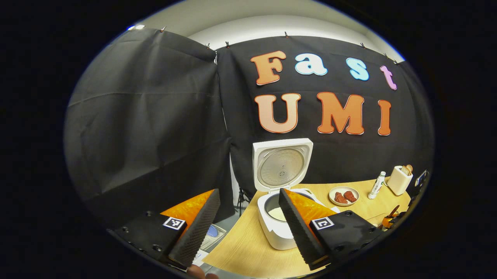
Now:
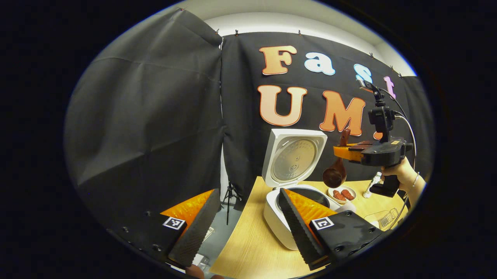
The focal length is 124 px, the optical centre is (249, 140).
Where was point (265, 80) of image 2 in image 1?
[260, 90]
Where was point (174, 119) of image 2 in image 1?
[181, 137]
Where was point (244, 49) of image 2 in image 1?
[237, 61]
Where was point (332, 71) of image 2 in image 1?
[324, 70]
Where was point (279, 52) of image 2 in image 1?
[269, 60]
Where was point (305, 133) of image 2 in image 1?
[287, 143]
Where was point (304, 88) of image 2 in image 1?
[297, 93]
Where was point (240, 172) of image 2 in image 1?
[248, 178]
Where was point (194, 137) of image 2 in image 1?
[201, 150]
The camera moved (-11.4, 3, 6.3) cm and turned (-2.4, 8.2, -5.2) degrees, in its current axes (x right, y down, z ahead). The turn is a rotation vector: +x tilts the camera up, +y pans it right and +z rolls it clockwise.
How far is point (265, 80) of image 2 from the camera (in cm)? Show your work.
In image 1: (260, 90)
Lens distortion: too large to triangulate
Estimated depth ≈ 77.9 cm
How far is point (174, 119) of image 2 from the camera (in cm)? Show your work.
In image 1: (181, 137)
Lens distortion: too large to triangulate
Estimated depth ≈ 49.7 cm
